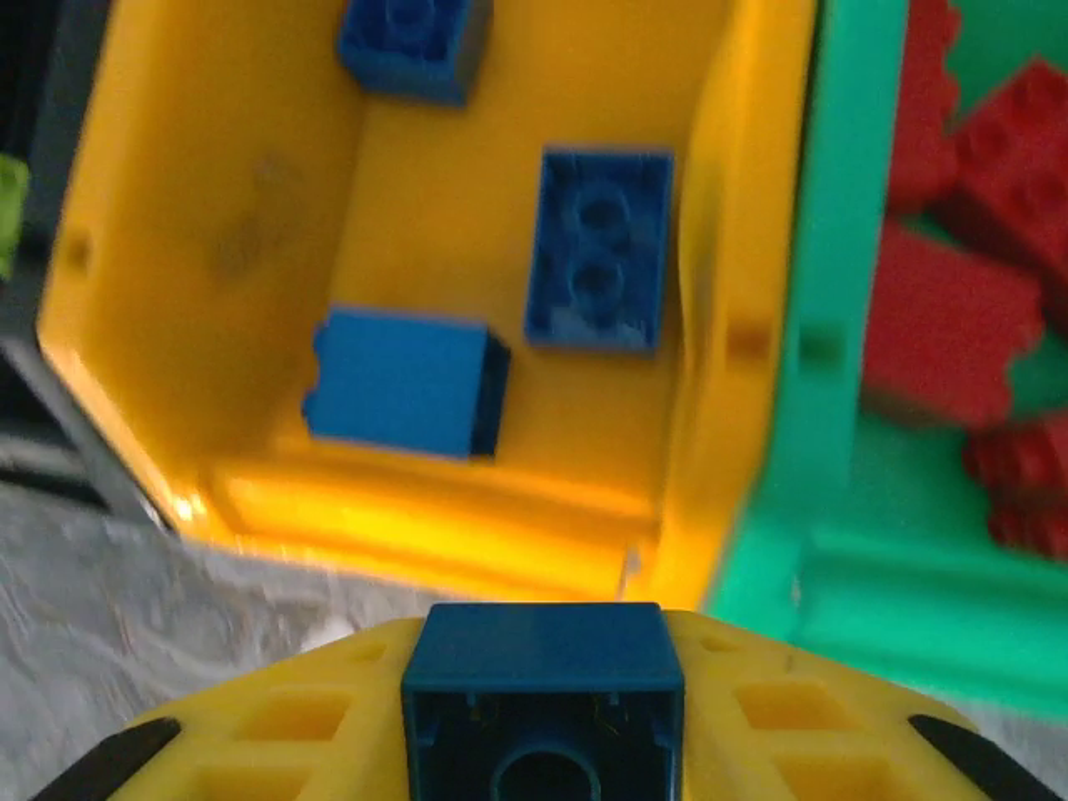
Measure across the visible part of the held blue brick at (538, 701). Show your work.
Actual size ~ 3.1 cm
Opposite edges: (403, 701), (685, 701)
Size in pixels = 685 - 403 = 282 px
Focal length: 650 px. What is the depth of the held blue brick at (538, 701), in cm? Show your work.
Depth = focal length * actual size / size in pixels = 650 * 3.1 / 282 = 7.1 cm
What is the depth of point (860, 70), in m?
0.09
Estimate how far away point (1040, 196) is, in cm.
14.3
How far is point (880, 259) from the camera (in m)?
0.13
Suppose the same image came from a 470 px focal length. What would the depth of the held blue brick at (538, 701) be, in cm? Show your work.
Depth = focal length * actual size / size in pixels = 470 * 3.1 / 282 = 5.2 cm
